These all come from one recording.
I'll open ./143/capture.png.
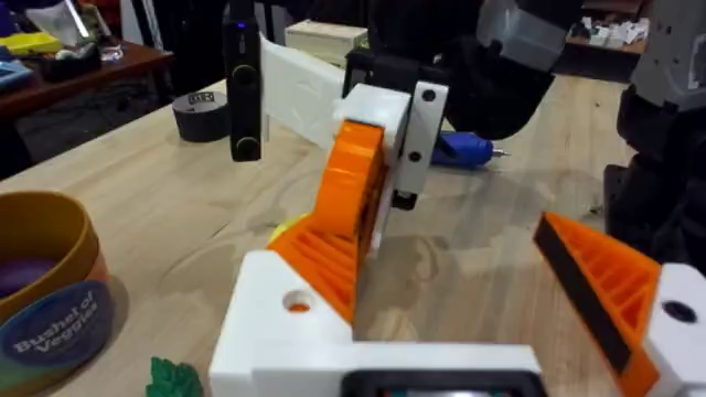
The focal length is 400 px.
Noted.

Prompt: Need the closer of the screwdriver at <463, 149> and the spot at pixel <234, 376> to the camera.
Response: The spot at pixel <234, 376>

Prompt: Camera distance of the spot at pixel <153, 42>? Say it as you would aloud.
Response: Two hundred sixty-eight centimetres

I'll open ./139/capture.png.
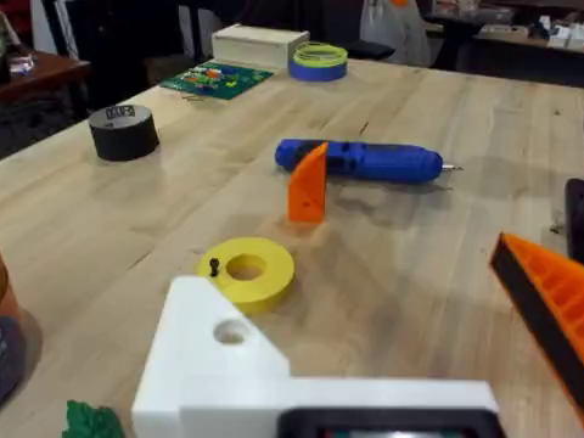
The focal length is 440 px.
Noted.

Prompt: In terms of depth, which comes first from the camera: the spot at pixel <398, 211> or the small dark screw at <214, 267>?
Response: The small dark screw at <214, 267>

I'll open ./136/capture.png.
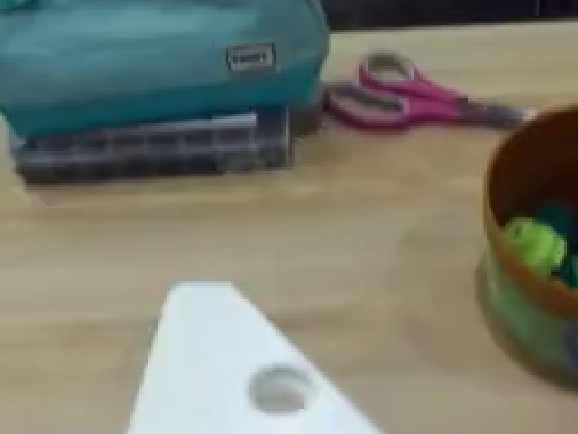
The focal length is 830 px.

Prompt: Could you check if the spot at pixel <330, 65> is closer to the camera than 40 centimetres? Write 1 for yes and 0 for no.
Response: 0

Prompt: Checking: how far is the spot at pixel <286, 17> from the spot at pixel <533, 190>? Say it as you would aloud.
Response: Twenty-one centimetres

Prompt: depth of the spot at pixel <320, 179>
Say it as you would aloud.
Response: Sixty centimetres

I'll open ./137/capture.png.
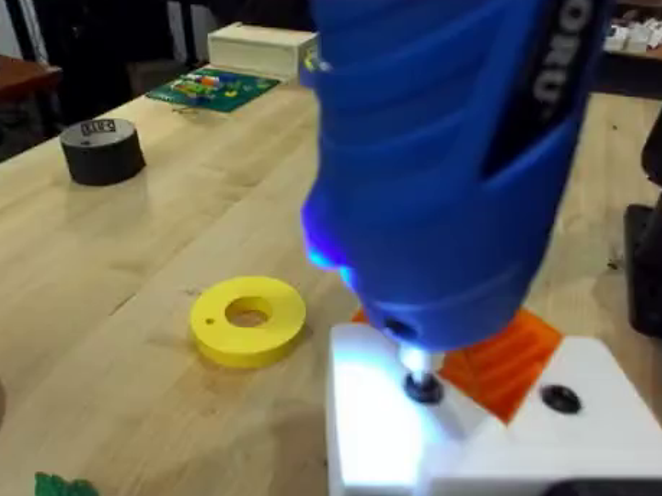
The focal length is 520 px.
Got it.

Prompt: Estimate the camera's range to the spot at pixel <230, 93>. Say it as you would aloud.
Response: Eighty-six centimetres

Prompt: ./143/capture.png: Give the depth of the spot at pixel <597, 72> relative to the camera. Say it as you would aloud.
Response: One hundred seventy-one centimetres

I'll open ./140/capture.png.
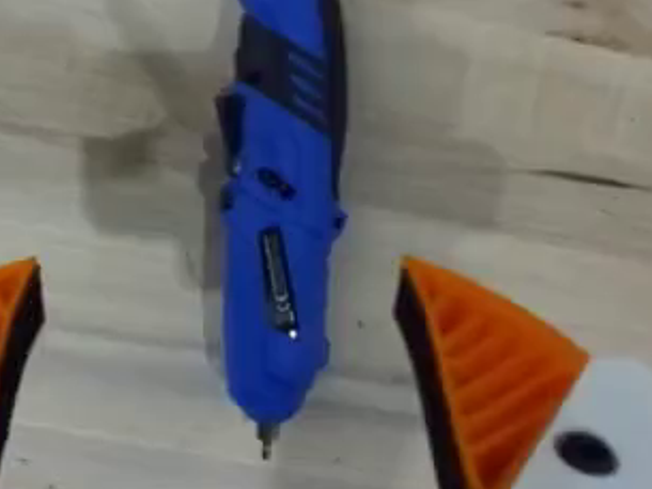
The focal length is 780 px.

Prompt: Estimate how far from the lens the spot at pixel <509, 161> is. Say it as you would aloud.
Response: Thirty-nine centimetres

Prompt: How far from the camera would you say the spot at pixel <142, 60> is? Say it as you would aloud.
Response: Thirty-four centimetres

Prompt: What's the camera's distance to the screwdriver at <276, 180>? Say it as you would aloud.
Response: Thirty-three centimetres

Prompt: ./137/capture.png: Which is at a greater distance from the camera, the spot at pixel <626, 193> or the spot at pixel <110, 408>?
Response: The spot at pixel <626, 193>

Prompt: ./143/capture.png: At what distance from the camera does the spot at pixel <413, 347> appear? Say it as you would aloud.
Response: Ten centimetres

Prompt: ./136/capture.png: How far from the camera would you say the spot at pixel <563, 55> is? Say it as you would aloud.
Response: Sixty-seven centimetres

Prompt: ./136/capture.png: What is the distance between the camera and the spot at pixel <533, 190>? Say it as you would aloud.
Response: Forty-nine centimetres

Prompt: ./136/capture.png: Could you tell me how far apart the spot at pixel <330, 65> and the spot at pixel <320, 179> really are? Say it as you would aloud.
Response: Fourteen centimetres

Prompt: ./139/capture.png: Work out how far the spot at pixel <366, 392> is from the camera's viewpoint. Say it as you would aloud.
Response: Ten centimetres

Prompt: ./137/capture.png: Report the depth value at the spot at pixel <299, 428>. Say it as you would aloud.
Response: Thirty-four centimetres

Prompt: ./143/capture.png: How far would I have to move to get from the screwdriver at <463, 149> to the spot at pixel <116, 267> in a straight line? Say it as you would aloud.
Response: Forty-two centimetres

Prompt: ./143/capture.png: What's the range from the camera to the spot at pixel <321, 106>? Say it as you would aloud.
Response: Twenty-eight centimetres

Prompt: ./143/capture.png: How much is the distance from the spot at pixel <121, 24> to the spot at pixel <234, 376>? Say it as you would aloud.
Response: Three hundred forty-five centimetres

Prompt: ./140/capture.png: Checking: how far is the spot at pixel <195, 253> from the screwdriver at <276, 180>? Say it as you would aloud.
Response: Seven centimetres

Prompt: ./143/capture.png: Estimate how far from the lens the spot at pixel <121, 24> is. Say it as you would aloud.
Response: Two hundred eighty-seven centimetres

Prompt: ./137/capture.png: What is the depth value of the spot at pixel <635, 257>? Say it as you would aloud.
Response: Forty-seven centimetres

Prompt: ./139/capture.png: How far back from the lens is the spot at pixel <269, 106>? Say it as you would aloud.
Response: Seventy-seven centimetres

